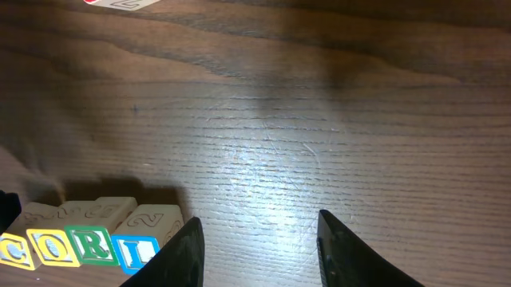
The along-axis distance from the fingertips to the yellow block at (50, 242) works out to 0.046 m.
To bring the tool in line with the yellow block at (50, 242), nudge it left.
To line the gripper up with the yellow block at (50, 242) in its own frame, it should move 0.126 m left and 0.052 m down.
